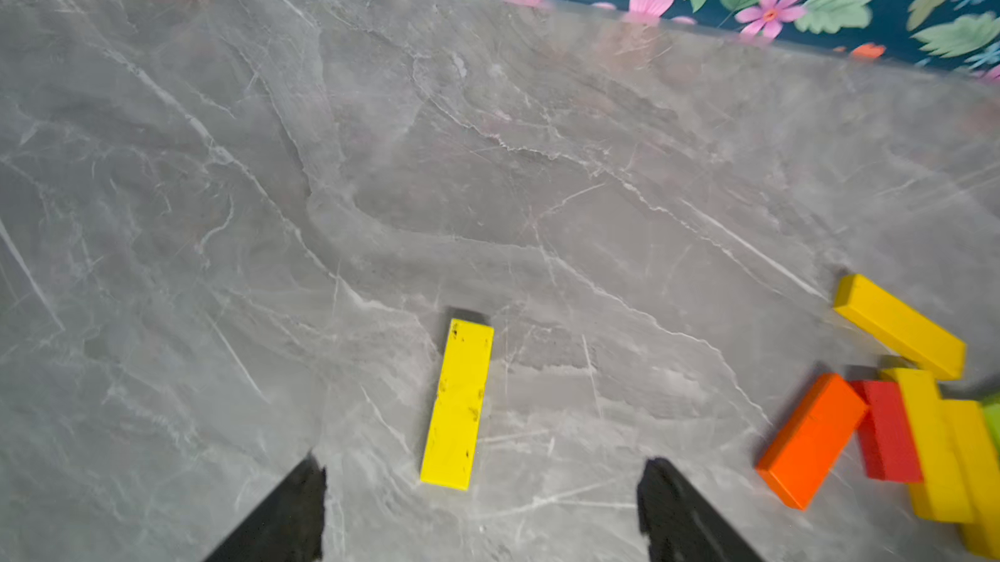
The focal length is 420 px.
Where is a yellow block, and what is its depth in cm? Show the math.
Position in the image: (457, 404)
Edges: (435, 395), (482, 403)
Apparent span = √((482 - 435)² + (403 - 395)²) = 48 px
Real span ≈ 2.9 cm
Distance from the camera = focal length × real span / apparent span = 420 × 2.9 / 48 = 25.4 cm
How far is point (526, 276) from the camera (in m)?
0.304
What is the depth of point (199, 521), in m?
0.230
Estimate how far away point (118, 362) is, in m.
0.251
